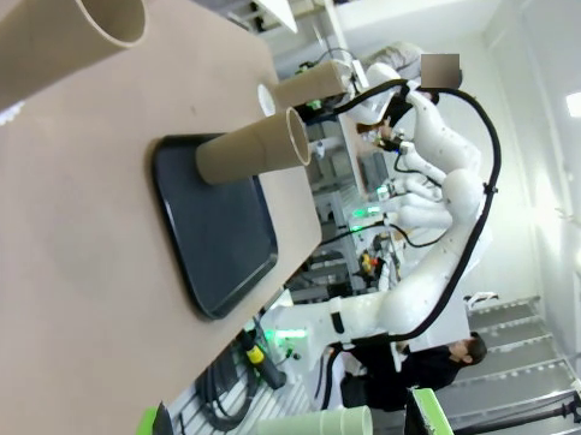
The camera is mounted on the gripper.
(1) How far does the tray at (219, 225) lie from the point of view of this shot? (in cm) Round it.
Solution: Roughly 68cm.
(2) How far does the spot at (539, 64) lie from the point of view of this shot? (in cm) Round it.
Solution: Roughly 343cm.
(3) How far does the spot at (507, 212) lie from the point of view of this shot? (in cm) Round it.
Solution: Roughly 495cm.
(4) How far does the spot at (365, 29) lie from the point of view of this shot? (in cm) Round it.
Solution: Roughly 381cm.
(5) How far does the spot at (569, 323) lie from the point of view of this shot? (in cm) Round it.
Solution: Roughly 386cm.
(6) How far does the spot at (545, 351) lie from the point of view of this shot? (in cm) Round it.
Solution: Roughly 406cm.
